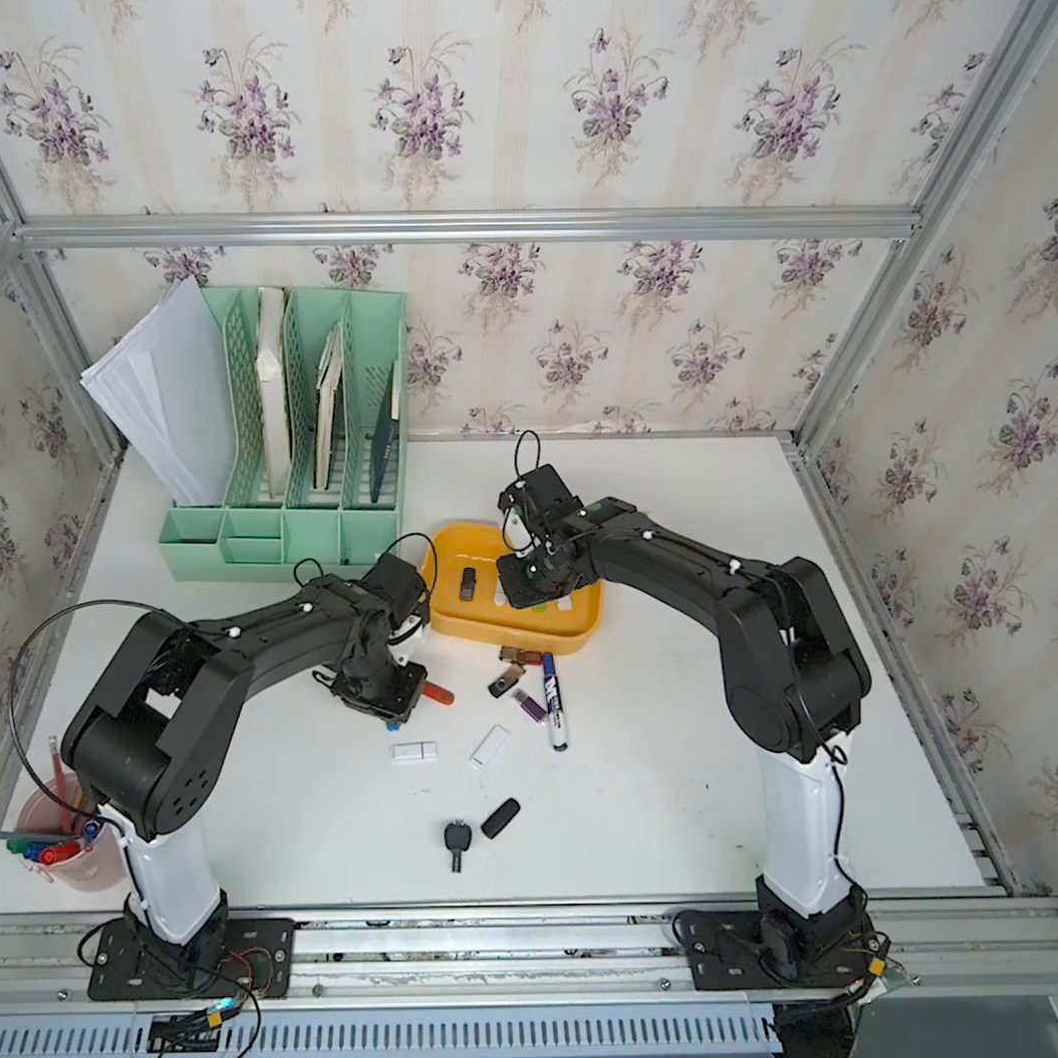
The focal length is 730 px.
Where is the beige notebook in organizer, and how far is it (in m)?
(330, 365), 1.027 m
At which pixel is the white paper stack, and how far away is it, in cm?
(163, 382), 96.5 cm
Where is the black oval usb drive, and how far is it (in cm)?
(501, 816), 83.5 cm
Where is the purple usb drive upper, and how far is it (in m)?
(526, 703), 0.927 m
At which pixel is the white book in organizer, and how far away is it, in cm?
(277, 443), 104.4 cm
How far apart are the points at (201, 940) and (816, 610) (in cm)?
59.4
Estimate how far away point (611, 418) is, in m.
1.264
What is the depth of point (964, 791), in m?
0.908
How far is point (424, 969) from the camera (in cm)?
74.9
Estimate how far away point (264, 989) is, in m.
0.723
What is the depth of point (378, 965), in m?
0.753
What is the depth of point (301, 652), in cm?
60.2
